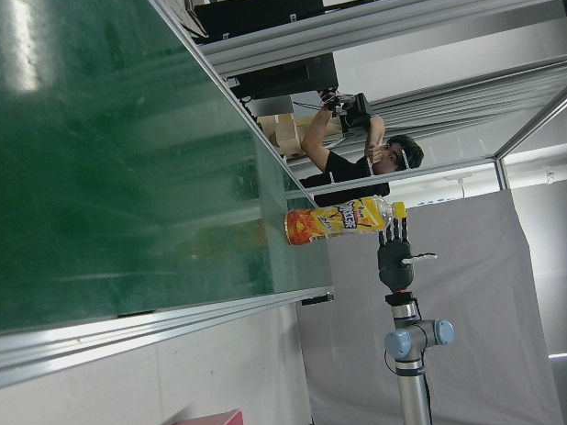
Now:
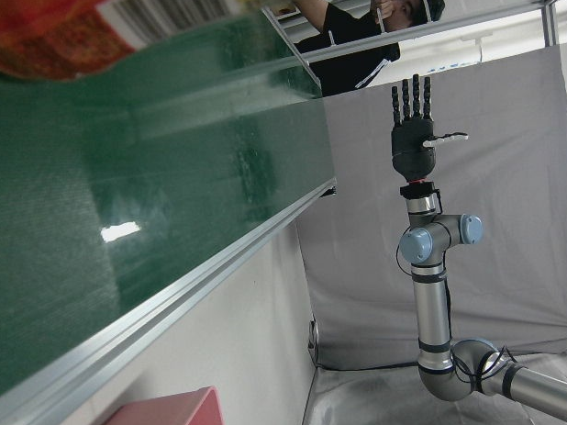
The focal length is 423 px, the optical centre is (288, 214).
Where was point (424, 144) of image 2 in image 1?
[403, 261]
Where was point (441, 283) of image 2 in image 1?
[420, 377]
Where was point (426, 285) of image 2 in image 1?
[407, 379]
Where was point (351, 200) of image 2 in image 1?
[347, 309]
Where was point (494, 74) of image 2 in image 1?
[462, 210]
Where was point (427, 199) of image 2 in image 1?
[408, 306]
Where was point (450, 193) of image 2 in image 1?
[432, 305]
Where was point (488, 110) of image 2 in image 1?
[459, 237]
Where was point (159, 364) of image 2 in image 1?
[196, 405]
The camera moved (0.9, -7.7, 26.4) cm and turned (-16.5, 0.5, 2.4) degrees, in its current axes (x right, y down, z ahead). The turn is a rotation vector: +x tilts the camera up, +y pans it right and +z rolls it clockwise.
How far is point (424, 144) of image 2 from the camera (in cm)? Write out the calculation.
Match in image 1: (403, 261)
Lens distortion: small
With the camera's turn undone = (403, 261) rotated by (16.5, -0.5, -2.4) degrees = (400, 133)
Parallax in x = 400 − 424 = -24 px
Pixels from centre = 400 − 288 = 112 px
Depth = (focal length × move right − pixels from centre × move ahead) ÷ parallax = (423 × 0.9 − 112 × 26.4) ÷ (-24) = (380.7 − 2956.8) ÷ (-24) = -2576.1 ÷ (-24) = 107.3 cm
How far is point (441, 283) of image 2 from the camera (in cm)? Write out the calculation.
Match in image 1: (420, 377)
Lens distortion: small
With the camera's turn undone = (420, 377) rotated by (16.5, -0.5, -2.4) degrees = (412, 243)
Parallax in y = 243 − 283 = -40 px
Pixels from centre = 243 − 214 = 29 px
Depth = (focal length × move down − pixels from centre × move ahead) ÷ parallax = (423 × (-7.7) − 29 × 26.4) ÷ (-40) = (-3257.1 − 765.6) ÷ (-40) = -4022.7 ÷ (-40) = 100.6 cm
